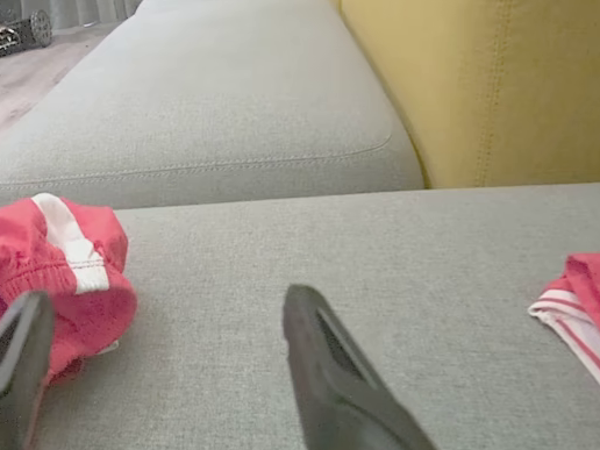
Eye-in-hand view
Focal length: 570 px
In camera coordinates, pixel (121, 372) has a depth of 28.0 cm.
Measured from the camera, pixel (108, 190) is 63.5 cm away.
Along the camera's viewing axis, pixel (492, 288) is 34.4 cm out.
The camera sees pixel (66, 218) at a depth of 29.3 cm.
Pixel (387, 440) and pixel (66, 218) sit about 25.6 cm from each other.
